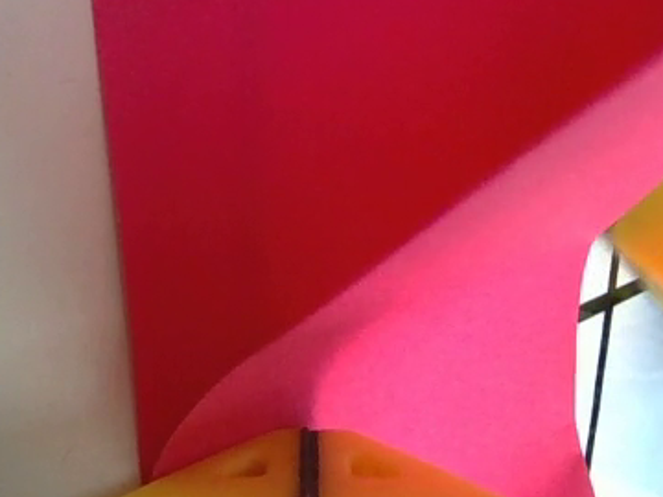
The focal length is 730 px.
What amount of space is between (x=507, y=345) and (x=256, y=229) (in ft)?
0.192

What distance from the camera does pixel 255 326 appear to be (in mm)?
82

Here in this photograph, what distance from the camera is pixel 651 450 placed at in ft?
0.655

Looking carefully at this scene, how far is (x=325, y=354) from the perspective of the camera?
0.091 meters

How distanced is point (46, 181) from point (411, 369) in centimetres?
6.0

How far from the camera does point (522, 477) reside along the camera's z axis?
133 millimetres

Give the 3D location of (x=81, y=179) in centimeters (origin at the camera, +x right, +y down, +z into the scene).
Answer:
(-2.3, -0.6, 6.6)

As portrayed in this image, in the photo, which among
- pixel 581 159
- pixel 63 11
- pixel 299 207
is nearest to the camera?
pixel 63 11

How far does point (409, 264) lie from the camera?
0.309 feet

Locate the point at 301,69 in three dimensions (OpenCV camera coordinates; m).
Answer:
(-0.003, -0.019, 0.077)

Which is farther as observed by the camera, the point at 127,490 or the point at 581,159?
the point at 581,159

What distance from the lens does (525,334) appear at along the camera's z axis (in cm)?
12.4

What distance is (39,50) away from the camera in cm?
6.1

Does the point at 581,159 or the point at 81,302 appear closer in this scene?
the point at 81,302

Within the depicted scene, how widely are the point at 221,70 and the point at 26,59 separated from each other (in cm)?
1.9

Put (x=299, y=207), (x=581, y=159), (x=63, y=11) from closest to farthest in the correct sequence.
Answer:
1. (x=63, y=11)
2. (x=299, y=207)
3. (x=581, y=159)

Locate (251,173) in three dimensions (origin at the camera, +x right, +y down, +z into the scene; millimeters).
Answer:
(-9, -8, 77)

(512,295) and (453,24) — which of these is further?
(512,295)

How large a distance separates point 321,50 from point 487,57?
0.024 m

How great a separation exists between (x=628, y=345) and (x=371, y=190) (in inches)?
4.36

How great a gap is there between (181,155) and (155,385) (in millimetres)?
25

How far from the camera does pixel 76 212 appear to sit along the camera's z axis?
0.067 m

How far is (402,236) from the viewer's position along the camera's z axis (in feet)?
0.296
